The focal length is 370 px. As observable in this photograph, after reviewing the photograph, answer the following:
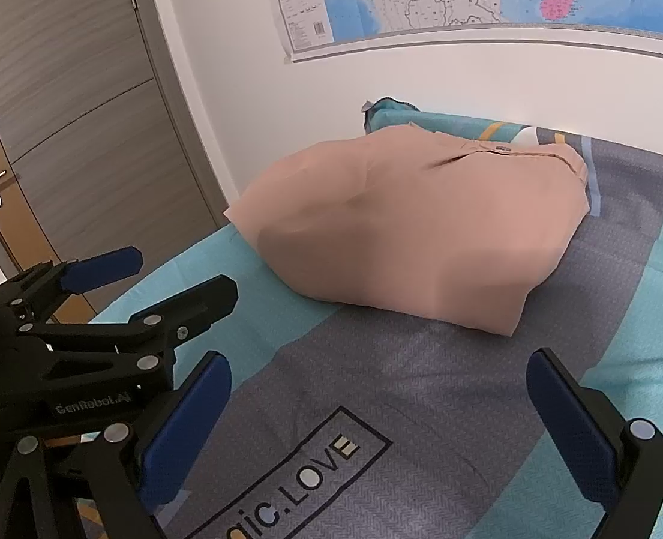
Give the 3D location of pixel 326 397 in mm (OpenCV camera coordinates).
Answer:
(-4, 73, 205)

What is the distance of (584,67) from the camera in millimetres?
240

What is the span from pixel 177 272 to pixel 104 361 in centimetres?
28.9

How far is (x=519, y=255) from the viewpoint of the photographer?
0.672ft

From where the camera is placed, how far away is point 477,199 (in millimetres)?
231

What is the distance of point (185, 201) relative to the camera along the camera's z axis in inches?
49.50

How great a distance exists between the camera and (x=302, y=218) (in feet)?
0.965

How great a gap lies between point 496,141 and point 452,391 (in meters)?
0.284

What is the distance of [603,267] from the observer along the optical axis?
0.665ft

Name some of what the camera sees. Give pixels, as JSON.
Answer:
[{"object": "wooden door", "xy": [69, 62]}]

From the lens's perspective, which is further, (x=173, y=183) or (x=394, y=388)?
(x=173, y=183)

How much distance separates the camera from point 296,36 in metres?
0.560

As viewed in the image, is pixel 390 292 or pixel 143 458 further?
pixel 390 292

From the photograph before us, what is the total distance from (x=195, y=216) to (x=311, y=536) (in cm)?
130.2

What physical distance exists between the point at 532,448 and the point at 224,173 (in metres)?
1.328

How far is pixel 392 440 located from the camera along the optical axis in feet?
0.561

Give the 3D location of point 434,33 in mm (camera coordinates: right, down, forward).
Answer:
(113, -278, 356)

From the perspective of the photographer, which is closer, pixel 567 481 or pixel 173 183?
pixel 567 481
